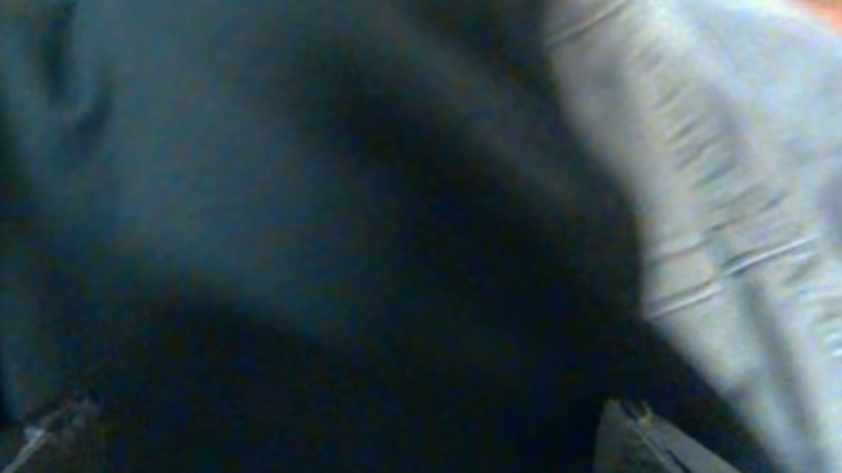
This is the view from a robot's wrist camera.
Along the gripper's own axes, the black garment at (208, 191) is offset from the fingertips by 2 cm to the left, 3 cm up and 3 cm forward.
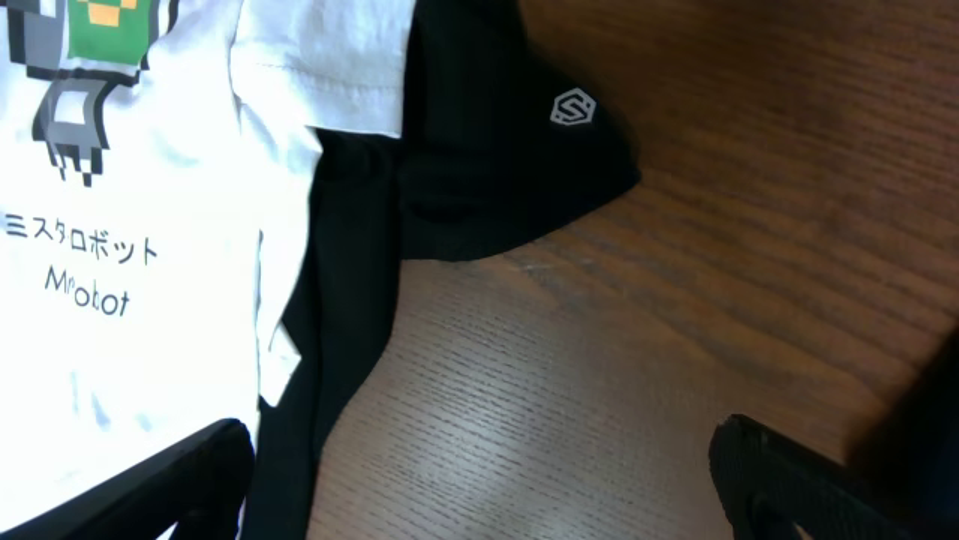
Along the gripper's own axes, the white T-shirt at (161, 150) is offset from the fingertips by 14 cm to the left, 2 cm up and 15 cm forward.
